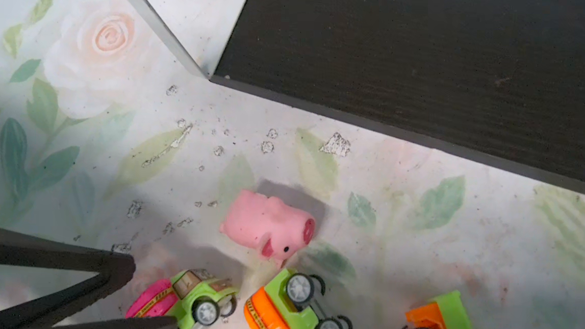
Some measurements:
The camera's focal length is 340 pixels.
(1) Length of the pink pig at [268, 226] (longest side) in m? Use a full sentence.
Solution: The span of the pink pig at [268, 226] along its longest direction is 0.043 meters.
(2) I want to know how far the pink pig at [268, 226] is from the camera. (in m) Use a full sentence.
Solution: The camera's distance to the pink pig at [268, 226] comes out to 0.174 meters.
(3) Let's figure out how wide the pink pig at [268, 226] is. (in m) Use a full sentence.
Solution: A grasp on the pink pig at [268, 226] requires a jaw opening of about 0.026 meters.
